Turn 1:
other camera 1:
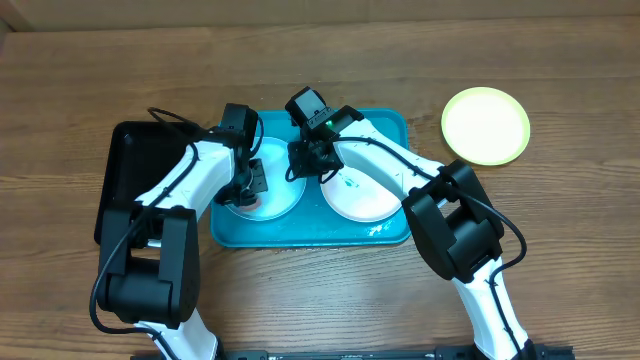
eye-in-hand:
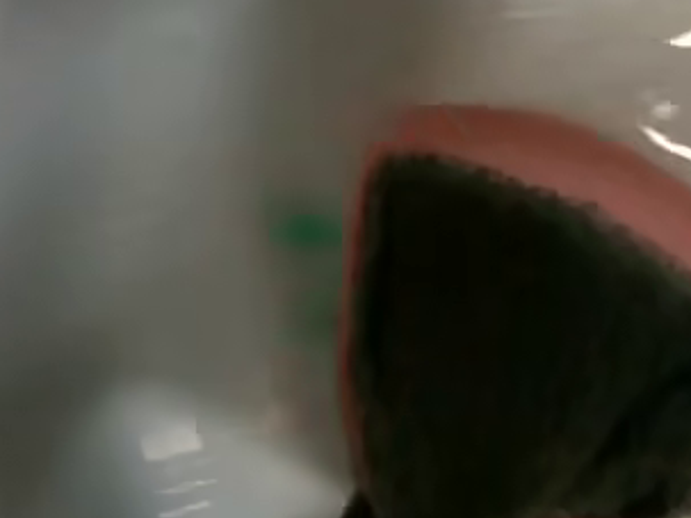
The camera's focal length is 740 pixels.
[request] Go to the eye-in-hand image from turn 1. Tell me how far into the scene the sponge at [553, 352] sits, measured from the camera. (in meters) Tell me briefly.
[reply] The sponge at [553, 352] is at a depth of 0.082 metres.
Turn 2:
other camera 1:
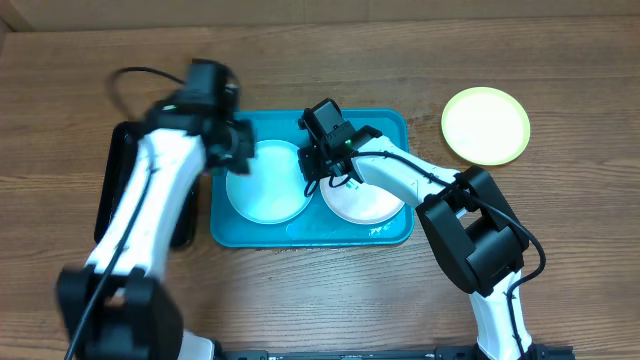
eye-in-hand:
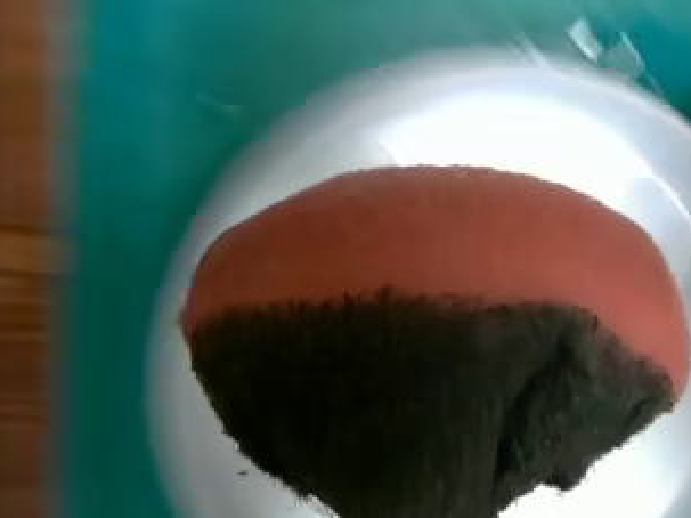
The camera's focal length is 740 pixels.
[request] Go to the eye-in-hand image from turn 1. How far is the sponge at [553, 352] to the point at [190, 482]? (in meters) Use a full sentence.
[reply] The real-world distance between the sponge at [553, 352] and the point at [190, 482] is approximately 0.055 metres.
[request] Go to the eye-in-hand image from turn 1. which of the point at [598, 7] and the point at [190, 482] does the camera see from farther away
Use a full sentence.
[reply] Of the point at [598, 7] and the point at [190, 482], the more remote from the camera is the point at [190, 482].
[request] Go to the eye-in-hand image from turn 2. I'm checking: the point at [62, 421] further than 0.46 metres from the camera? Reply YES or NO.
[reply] NO.
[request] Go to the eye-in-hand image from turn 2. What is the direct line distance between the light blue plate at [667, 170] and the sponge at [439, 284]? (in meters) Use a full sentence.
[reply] The direct distance between the light blue plate at [667, 170] and the sponge at [439, 284] works out to 0.183 metres.
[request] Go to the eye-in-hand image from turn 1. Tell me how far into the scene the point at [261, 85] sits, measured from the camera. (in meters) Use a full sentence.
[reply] Seen from the camera, the point at [261, 85] lies at a depth of 0.091 metres.
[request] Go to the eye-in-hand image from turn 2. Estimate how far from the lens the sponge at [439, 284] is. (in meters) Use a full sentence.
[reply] From the lens, the sponge at [439, 284] is about 0.069 metres away.
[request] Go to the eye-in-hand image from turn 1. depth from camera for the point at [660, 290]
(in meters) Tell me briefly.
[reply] The depth at the point at [660, 290] is 0.087 metres.
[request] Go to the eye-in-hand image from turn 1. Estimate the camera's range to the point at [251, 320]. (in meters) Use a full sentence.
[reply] Relative to the camera, the point at [251, 320] sits at a depth of 0.099 metres.
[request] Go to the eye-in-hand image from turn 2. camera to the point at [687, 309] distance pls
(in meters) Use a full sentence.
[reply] Seen from the camera, the point at [687, 309] lies at a depth of 0.229 metres.
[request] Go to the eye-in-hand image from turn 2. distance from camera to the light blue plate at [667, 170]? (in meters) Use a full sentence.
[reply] Seen from the camera, the light blue plate at [667, 170] lies at a depth of 0.224 metres.
